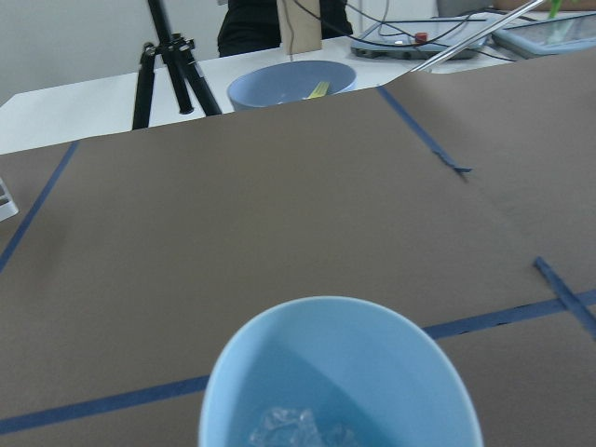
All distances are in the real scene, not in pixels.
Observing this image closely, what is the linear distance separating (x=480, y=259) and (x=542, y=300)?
4.9cm

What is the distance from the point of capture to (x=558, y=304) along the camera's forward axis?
10.65 inches

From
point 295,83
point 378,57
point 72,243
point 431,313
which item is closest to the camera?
point 431,313

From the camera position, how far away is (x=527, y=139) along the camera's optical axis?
1.411 feet

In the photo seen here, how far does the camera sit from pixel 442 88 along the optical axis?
55.5 cm

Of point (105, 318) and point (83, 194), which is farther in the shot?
point (83, 194)

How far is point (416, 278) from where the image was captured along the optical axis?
0.997 feet

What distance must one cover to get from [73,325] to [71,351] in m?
0.025

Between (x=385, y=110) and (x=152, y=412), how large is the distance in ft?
1.374

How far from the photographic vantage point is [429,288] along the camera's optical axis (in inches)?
11.62

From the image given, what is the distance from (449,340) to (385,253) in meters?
0.087

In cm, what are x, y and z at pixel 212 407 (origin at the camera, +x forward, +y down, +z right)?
(16.3, 6.8, -3.2)

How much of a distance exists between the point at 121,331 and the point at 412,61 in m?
0.796

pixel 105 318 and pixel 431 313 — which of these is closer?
pixel 431 313

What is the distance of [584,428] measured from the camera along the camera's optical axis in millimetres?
210

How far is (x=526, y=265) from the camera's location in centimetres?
29.9

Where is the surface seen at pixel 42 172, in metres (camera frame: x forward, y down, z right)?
(0.528, -0.065, -0.313)

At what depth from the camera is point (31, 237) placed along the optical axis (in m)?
0.415

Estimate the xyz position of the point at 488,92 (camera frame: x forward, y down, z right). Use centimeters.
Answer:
(52.9, -16.3, 23.2)

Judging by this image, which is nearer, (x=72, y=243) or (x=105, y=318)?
(x=105, y=318)

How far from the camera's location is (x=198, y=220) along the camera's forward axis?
1.310ft

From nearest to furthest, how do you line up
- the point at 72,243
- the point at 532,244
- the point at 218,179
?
the point at 532,244, the point at 72,243, the point at 218,179

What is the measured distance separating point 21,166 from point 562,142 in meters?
0.623
